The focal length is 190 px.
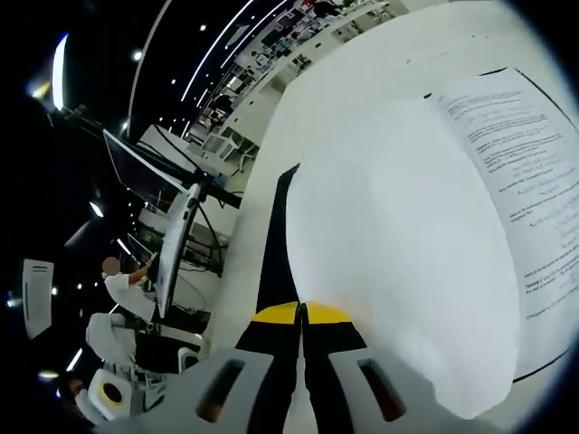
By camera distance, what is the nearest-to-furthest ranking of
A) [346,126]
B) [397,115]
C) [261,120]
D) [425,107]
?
[425,107]
[397,115]
[346,126]
[261,120]

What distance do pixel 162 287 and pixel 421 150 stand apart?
1.539 feet

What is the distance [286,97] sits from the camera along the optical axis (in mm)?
676

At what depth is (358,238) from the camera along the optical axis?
179mm

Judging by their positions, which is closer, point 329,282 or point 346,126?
point 329,282

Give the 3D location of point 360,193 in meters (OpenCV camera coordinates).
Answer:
(0.070, -0.031, 0.200)

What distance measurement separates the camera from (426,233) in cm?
12.8

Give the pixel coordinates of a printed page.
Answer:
(524, 172)

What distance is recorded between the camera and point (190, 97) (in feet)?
12.783

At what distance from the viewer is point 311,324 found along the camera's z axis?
84 mm

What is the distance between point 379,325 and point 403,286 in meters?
0.037

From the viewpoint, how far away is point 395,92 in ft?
0.721

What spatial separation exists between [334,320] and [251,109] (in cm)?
254.9

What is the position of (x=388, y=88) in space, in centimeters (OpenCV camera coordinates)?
(15.5, -22.4, 23.7)

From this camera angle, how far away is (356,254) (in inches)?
6.82

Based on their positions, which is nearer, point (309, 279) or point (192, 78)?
point (309, 279)

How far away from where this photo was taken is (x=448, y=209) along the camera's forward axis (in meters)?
0.118

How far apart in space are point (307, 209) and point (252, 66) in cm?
601.5
